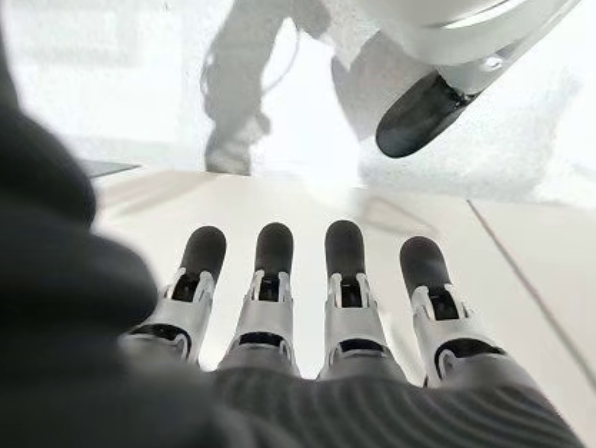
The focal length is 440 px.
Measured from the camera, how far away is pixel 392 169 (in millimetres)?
585

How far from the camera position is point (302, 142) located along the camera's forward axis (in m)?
0.600

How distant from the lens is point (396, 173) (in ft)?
1.926

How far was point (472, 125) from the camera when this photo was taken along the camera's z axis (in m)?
0.549

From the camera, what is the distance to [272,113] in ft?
1.949
